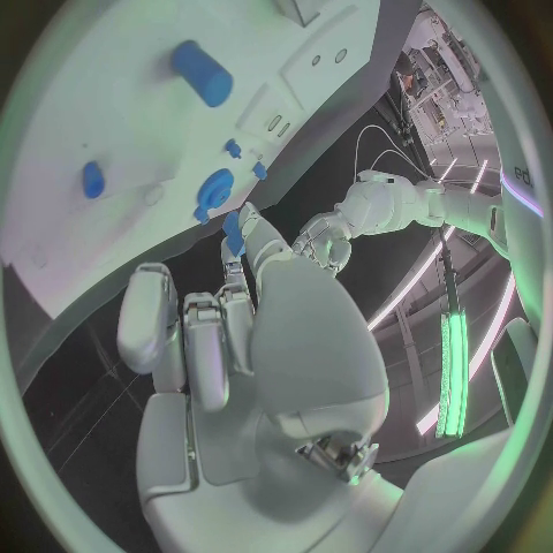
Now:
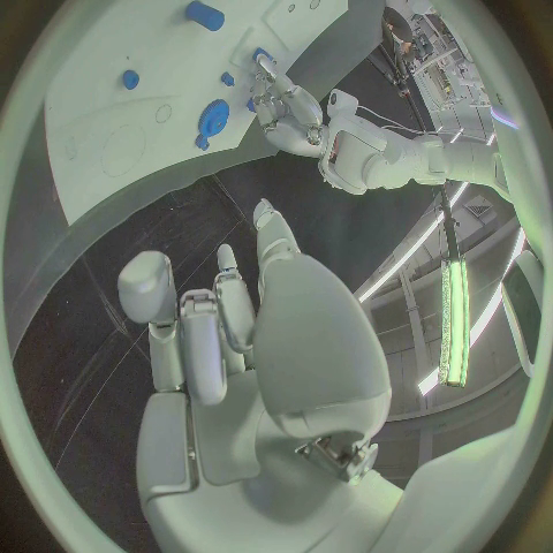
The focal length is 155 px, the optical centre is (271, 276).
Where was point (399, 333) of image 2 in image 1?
[396, 369]
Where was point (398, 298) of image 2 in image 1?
[394, 334]
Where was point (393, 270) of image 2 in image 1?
[390, 307]
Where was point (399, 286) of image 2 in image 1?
[395, 321]
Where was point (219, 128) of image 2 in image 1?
[222, 200]
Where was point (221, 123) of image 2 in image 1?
[224, 195]
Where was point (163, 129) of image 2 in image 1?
[154, 211]
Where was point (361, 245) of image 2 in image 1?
[359, 291]
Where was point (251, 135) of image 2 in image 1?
[255, 192]
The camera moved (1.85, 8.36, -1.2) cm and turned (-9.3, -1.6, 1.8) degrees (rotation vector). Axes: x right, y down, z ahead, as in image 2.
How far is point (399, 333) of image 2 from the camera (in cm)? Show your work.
Same point in image 1: (396, 369)
Lens distortion: too large to triangulate
Estimated depth ≈ 221.3 cm
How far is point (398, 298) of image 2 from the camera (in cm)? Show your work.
Same point in image 1: (394, 334)
Lens distortion: too large to triangulate
Estimated depth ≈ 234.9 cm
